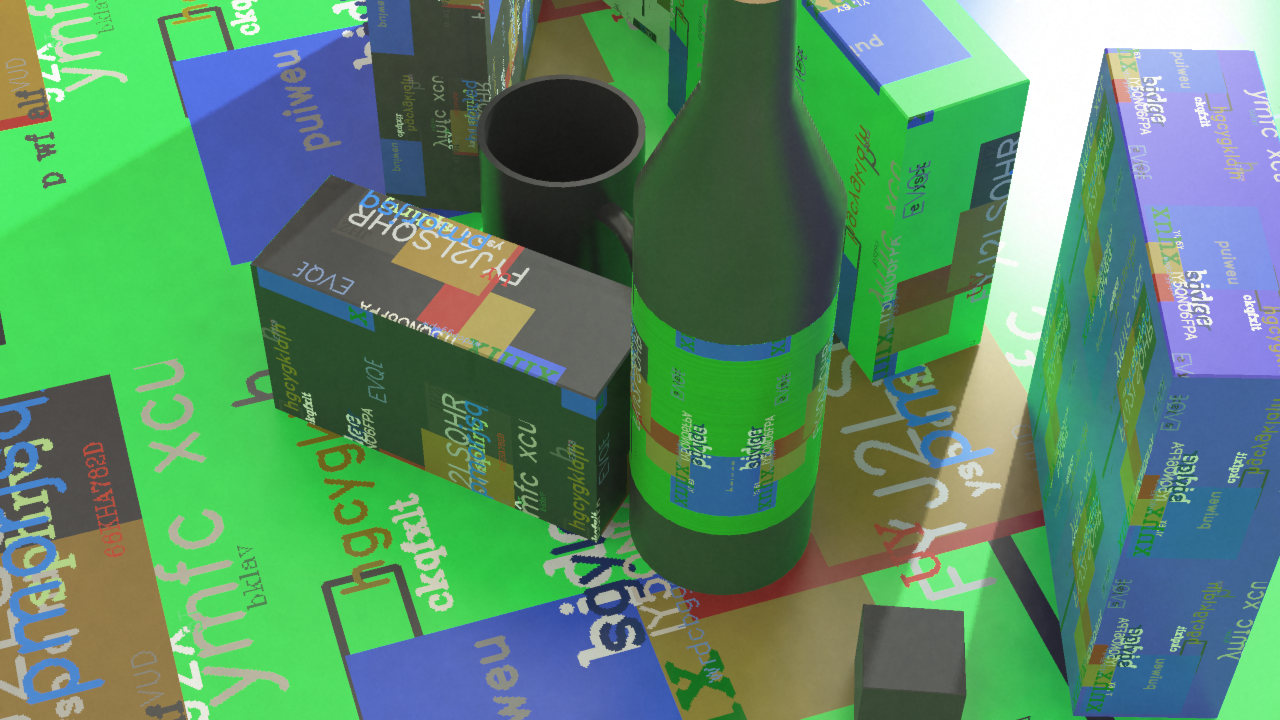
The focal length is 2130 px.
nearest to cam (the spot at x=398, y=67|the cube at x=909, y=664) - the cube at x=909, y=664
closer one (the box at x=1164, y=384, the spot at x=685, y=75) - the box at x=1164, y=384
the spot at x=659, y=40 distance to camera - 109.7 centimetres
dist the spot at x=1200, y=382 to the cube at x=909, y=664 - 17.6 centimetres
